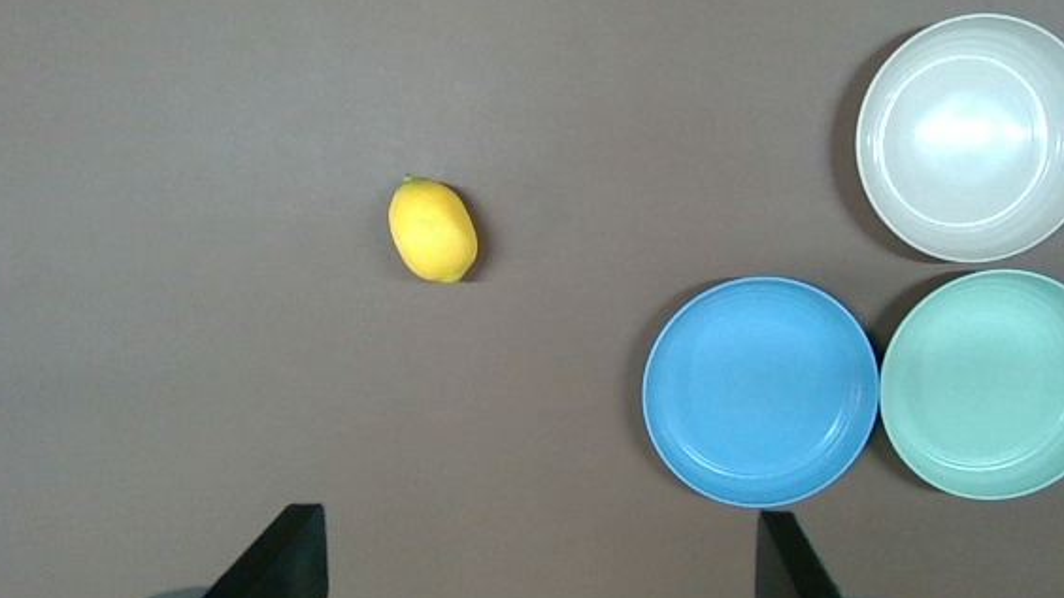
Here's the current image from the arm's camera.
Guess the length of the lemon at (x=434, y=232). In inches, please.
4 in.

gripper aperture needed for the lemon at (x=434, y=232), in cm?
6 cm.

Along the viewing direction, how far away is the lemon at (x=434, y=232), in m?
0.55 m.

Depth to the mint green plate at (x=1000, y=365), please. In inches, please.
24 in.

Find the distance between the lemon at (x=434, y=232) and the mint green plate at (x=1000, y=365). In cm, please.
48 cm.

